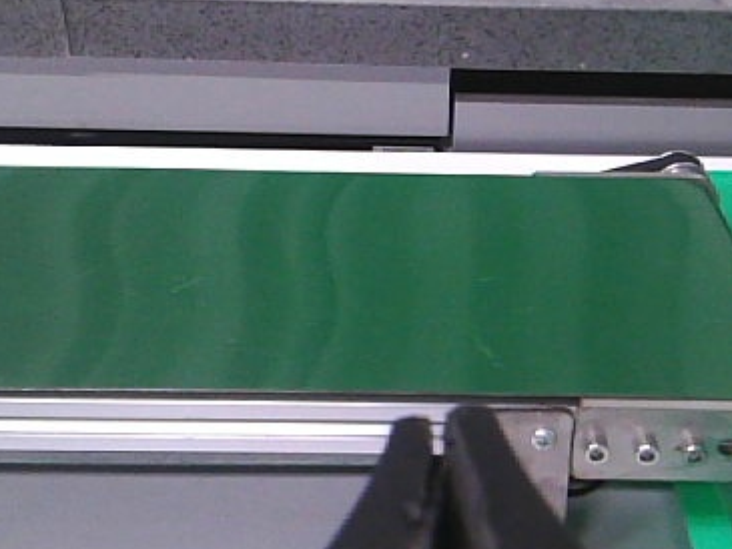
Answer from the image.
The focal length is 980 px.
Question: camera to the surface at (x=674, y=469) distance pls
A: 754 millimeters
B: 183 millimeters
C: 293 millimeters
D: 470 millimeters
Answer: C

Question: Compare the depth of the surface at (x=714, y=209) and the surface at (x=690, y=131). Which is farther?
A: the surface at (x=690, y=131)
B: the surface at (x=714, y=209)
Answer: A

Question: what is distance of the surface at (x=416, y=213) to the camera
A: 276 millimeters
B: 196 millimeters
C: 389 millimeters
D: 139 millimeters
Answer: C

